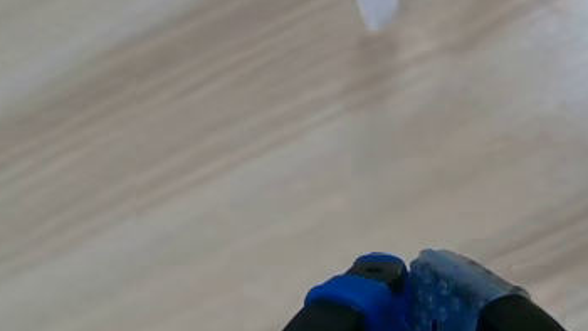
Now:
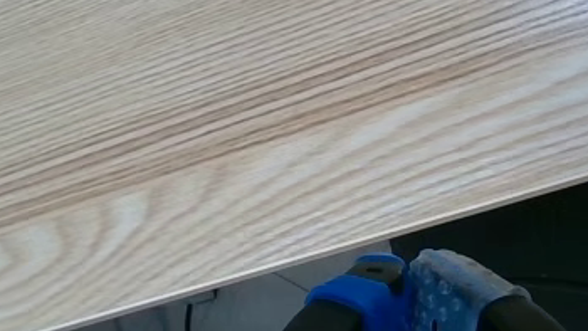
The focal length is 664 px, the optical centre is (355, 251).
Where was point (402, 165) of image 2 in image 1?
out of view
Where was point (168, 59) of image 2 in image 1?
[295, 276]
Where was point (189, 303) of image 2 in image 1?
out of view
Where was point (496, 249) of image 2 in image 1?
out of view
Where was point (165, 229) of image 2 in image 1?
out of view
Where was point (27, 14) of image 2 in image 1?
[170, 246]
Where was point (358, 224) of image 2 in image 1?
out of view
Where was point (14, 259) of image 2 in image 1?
out of view
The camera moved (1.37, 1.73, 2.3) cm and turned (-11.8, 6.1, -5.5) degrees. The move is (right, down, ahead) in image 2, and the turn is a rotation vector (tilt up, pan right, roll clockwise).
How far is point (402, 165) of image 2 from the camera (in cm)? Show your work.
Match in image 1: out of view, so can't triangulate
Depth ≈ 19.1 cm
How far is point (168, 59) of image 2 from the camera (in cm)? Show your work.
Match in image 1: (295, 276)
Lens distortion: small
With the camera's turn undone = (295, 276) rotated by (11.8, -6.1, 5.5) degrees = (226, 128)
Shift in y = 128 - 59 = 69 px
Pixels from centre = 128 - 251 = -123 px
Depth = (focal length × move down - pixels from centre × move ahead) / shift = (664 × 1.73 - (-123) × 2.3) / 69 = (1148.72 - (-282.9)) / 69 = 1431.62 / 69 = 20.7 cm
